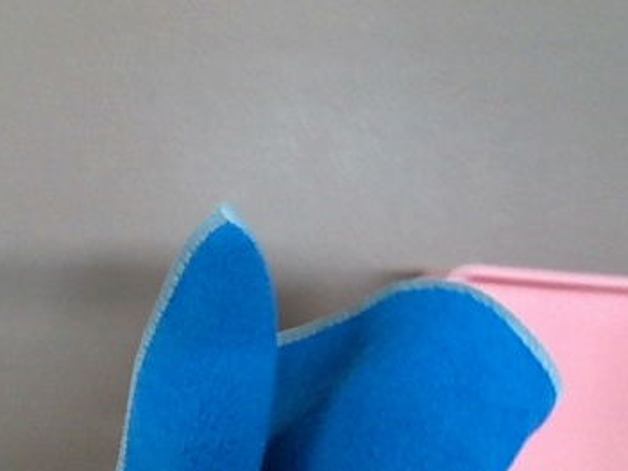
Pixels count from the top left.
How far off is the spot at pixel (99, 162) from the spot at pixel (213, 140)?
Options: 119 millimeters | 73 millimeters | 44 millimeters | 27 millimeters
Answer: 73 millimeters
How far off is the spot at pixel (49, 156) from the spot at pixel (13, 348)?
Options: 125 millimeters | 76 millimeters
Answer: 125 millimeters
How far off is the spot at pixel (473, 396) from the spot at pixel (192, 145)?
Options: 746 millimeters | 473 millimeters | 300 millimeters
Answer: 300 millimeters
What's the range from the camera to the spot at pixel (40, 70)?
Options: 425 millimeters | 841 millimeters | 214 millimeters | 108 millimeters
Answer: 425 millimeters
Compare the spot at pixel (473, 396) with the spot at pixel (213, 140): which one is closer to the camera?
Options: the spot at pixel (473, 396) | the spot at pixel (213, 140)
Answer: the spot at pixel (473, 396)
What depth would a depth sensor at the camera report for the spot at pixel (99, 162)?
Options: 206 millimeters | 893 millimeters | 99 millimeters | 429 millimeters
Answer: 429 millimeters
